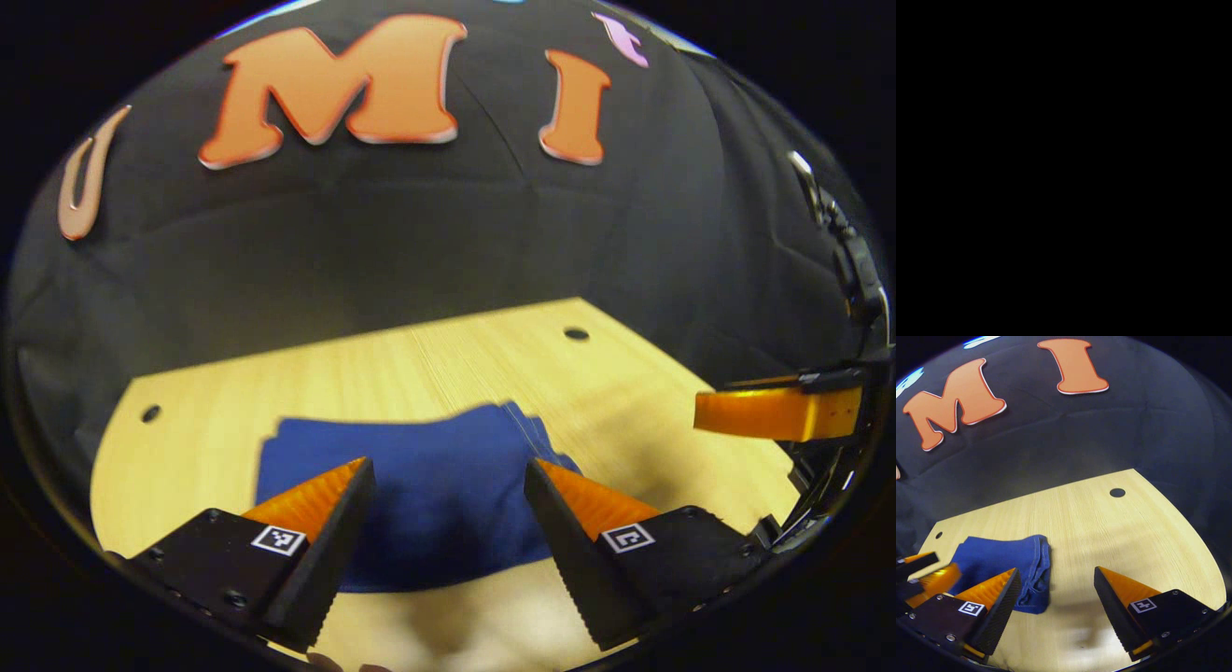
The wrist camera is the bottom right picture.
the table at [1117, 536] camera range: 29.7 cm
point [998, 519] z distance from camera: 45.5 cm
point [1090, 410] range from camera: 34.6 cm
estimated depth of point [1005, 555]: 30.9 cm
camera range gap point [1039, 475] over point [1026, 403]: 17.4 cm
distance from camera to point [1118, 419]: 37.5 cm
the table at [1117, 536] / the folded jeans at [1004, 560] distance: 25.5 cm
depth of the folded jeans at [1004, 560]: 29.8 cm
